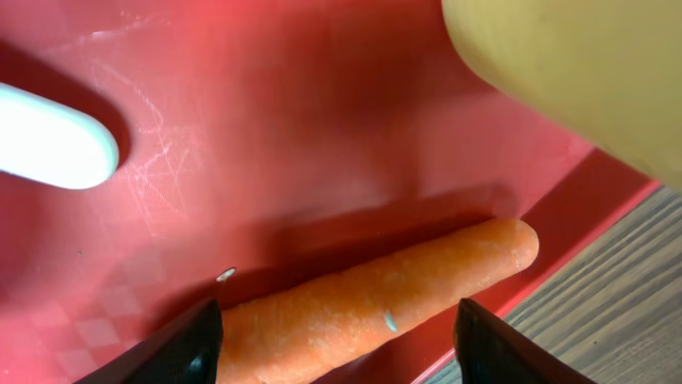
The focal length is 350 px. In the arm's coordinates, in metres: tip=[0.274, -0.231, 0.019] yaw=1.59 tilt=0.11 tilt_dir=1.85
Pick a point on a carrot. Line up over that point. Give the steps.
Carrot: pixel (372, 304)
Spot straight below the gripper: (336, 301)
Gap right in the picture ≈ 0.010 m
Gap up in the picture ≈ 0.000 m
Picture right, in the arm's axes = (cos(yaw), sin(yaw)) = (cos(1.59), sin(1.59)) = (-0.019, 1.000)
Picture up, in the arm's axes = (-sin(yaw), cos(yaw)) = (-1.000, -0.019)
Move = gap right × picture right + gap up × picture up = 0.010 × (-0.019, 1.000) + 0.000 × (-1.000, -0.019) = (0.000, 0.010) m
New position = tip + move = (0.274, -0.231) + (0.000, 0.010) = (0.274, -0.221) m
Length of the move = √(0.000² + 0.010²) = 0.010 m
Already lined up (within 0.02 m)? 0.010 < 0.02, so yes
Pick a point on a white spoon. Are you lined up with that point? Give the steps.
White spoon: pixel (53, 139)
Spot straight below the gripper: (336, 301)
Gap right in the picture ≈ -0.067 m
Gap up in the picture ≈ 0.048 m
Picture right, in the arm's axes = (cos(yaw), sin(yaw)) = (cos(1.59), sin(1.59)) = (-0.019, 1.000)
Picture up, in the arm's axes = (-sin(yaw), cos(yaw)) = (-1.000, -0.019)
Move = gap right × picture right + gap up × picture up = -0.067 × (-0.019, 1.000) + 0.048 × (-1.000, -0.019) = (-0.047, -0.068) m
New position = tip + move = (0.274, -0.231) + (-0.047, -0.068) = (0.227, -0.299) m
Length of the move = √((-0.047)² + (-0.068)²) = 0.083 m
Lined up (within 0.02 m)? 0.083 ≥ 0.02, so no
